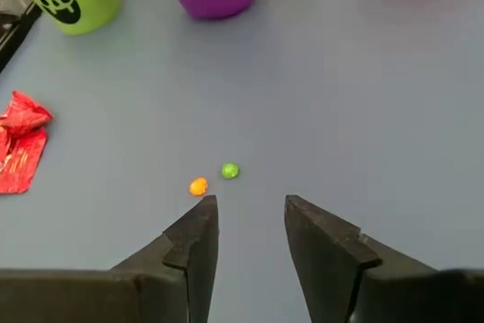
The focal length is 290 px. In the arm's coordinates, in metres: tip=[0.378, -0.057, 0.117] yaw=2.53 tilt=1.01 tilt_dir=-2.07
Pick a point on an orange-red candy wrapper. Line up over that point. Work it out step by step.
Orange-red candy wrapper: pixel (6, 176)
Going straight down, the gripper lands at: (271, 294)
Error right in the picture: about -0.272 m
Error up in the picture: about 0.130 m
Picture right, in the arm's axes = (cos(yaw), sin(yaw)) = (cos(2.53), sin(2.53)) = (-0.819, 0.574)
Picture up, in the arm's axes = (-sin(yaw), cos(yaw)) = (-0.574, -0.819)
Move = error right * picture right + error up * picture up = -0.272 * (-0.819, 0.574) + 0.130 * (-0.574, -0.819) = (0.148, -0.263) m
Goal = tip + move = (0.378, -0.057) + (0.148, -0.263) = (0.526, -0.320) m
Length of the move = sqrt(0.148^2 + (-0.263)^2) = 0.302 m
Lined up before moving (within 0.02 m)? 0.302 >= 0.02, so no
